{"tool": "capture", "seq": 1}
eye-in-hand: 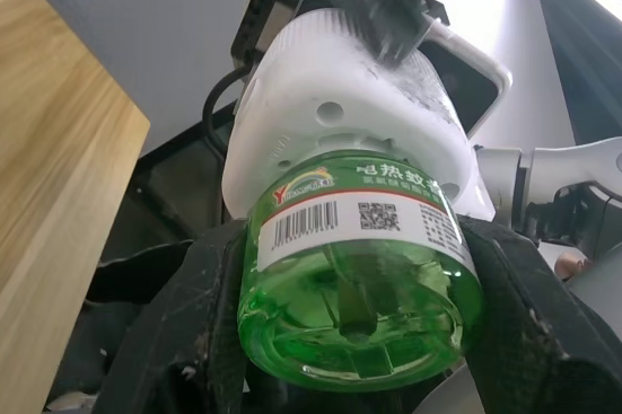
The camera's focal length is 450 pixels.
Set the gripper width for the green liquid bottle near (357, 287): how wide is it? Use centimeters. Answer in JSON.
{"result_cm": 3.8}

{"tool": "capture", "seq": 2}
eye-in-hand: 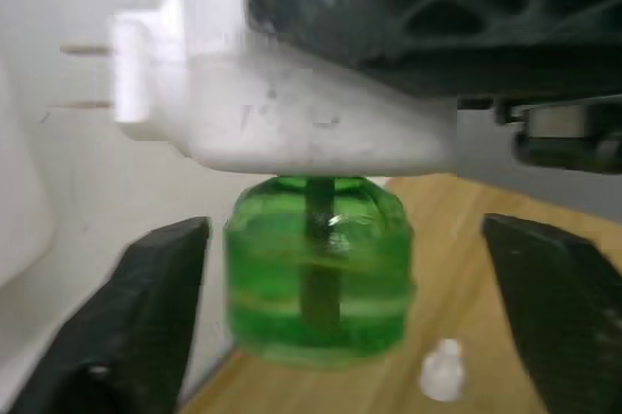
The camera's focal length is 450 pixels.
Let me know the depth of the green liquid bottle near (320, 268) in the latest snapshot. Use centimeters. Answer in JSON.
{"result_cm": 8.2}

